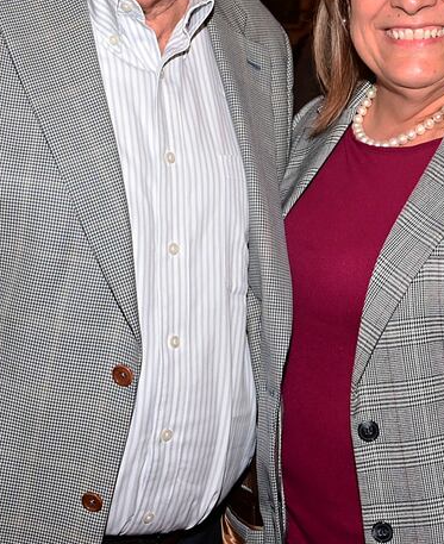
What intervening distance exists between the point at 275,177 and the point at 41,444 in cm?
61

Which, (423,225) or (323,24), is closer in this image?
(423,225)

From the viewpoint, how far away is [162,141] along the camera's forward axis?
1.71m

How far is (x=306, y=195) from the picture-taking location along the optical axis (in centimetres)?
195

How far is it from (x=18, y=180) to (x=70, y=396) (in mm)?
306

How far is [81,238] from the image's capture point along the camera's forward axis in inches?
62.1

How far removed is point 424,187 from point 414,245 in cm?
9

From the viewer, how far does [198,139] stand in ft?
5.81

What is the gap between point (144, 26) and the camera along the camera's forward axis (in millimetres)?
1739

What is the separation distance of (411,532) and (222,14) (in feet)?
3.06

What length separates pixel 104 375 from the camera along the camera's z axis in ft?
5.23

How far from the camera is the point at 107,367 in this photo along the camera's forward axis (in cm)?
159

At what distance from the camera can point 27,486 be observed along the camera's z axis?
63.8 inches

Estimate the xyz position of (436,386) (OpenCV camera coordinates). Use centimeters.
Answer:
(31, 17, 168)

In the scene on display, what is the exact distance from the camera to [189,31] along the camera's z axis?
1837 mm

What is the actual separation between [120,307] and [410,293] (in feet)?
1.38

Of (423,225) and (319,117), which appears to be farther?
(319,117)

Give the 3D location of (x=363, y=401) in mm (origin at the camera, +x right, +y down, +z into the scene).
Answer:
(209, 191, 1704)

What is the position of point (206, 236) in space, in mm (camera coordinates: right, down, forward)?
(-23, -54, 1742)

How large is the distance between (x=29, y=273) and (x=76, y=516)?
348mm
